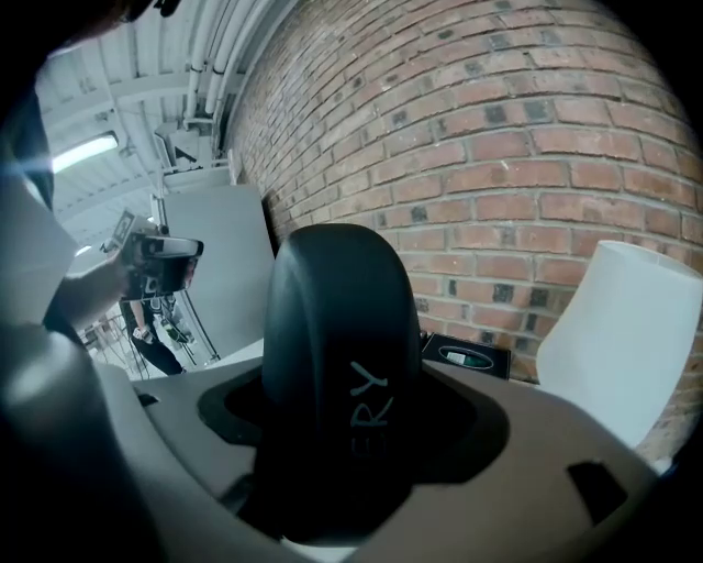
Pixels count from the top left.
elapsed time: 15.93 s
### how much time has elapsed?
15.93 s have elapsed.

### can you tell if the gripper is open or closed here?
no, can't see the jaws

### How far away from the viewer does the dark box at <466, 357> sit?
0.324 m

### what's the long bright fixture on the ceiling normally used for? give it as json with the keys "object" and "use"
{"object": "ceiling light", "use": "lighting up the room"}

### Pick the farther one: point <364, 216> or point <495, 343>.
point <364, 216>

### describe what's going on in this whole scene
it's a fisheye view of an indoor space with a brick wall on the right and a white ceiling with pipes and lights on the left. a black rounded piece with pale lettering sits in the middle on a pale plate, with a black box and a smooth white curved object near the wall. on the left, someone's arm and a dark handheld device are visible.

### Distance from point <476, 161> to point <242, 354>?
0.973 m

